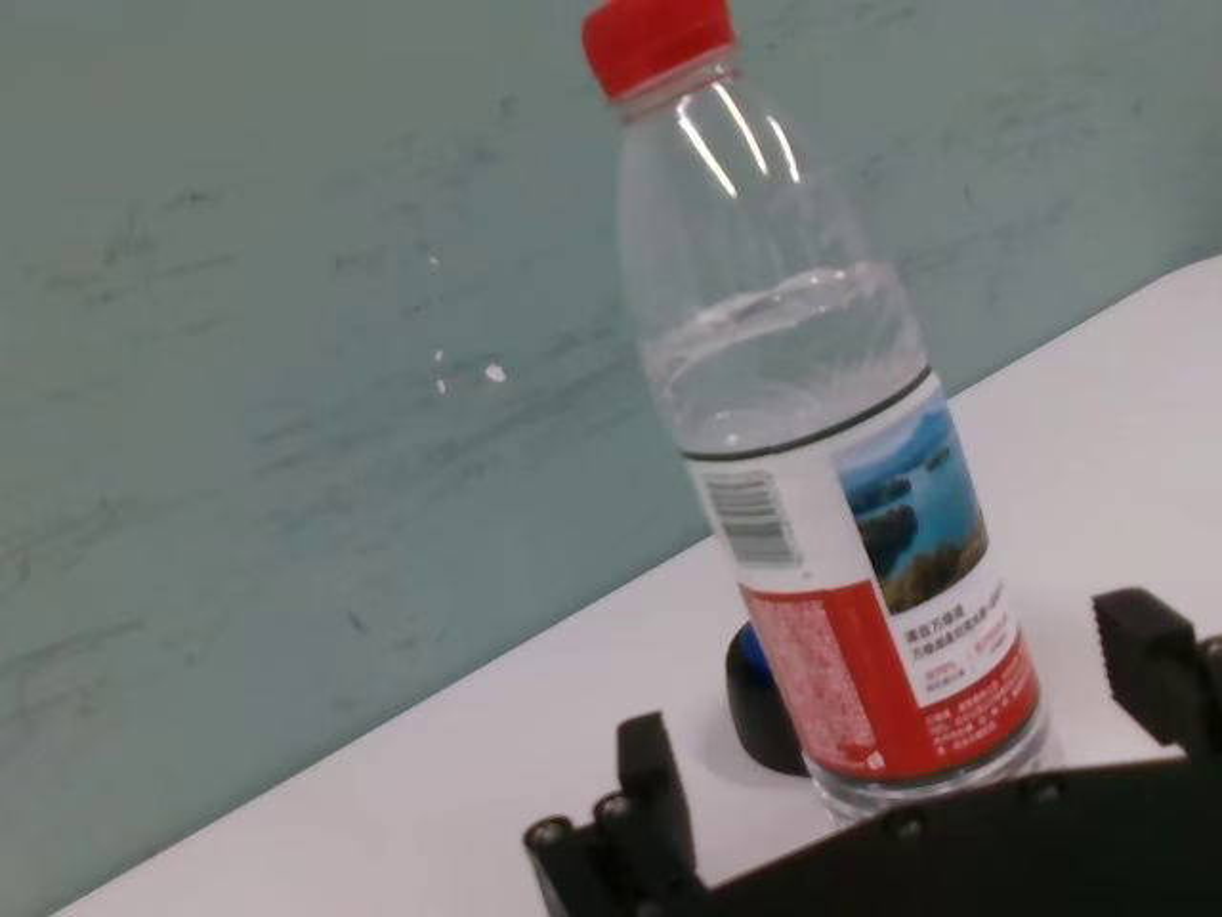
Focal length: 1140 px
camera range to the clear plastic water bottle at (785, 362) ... 0.251 meters
